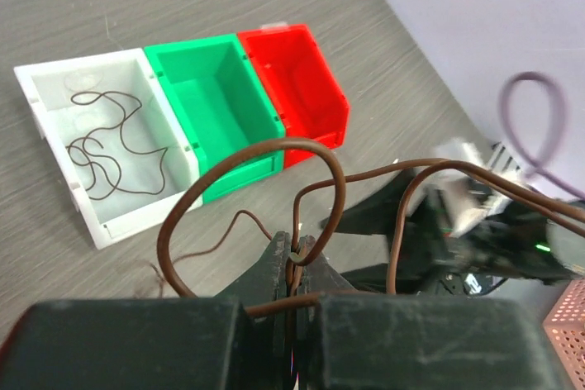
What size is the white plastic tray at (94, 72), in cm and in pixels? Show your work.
Real size ≈ 18.4 cm
Edges: (76, 59), (156, 224)
Size in pixels = √((156 − 76)² + (224 − 59)²) = 183 px
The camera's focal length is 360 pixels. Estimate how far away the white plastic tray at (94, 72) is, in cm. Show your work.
Depth = focal length × real size / size in pixels = 360 × 18.4 / 183 = 36.2 cm
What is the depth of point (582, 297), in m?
0.718
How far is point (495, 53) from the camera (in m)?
0.716
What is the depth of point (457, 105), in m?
0.786
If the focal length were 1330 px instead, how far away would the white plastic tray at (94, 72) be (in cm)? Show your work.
Depth = focal length × real size / size in pixels = 1330 × 18.4 / 183 = 133.7 cm
